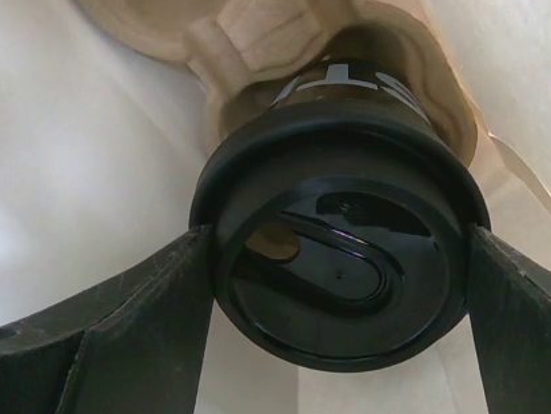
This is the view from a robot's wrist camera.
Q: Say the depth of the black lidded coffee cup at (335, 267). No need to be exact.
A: 6 inches or so.
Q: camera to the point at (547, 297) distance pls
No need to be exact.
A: Its depth is about 4 inches.
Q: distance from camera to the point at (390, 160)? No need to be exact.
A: Maybe 5 inches.
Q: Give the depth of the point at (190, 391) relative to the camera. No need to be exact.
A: 5 inches, roughly.
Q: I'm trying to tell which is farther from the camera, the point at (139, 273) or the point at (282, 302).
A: The point at (282, 302) lies farther out.
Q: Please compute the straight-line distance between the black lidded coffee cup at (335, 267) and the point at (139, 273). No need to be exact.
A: Around 2 inches, point to point.
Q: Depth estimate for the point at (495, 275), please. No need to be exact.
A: Around 5 inches.
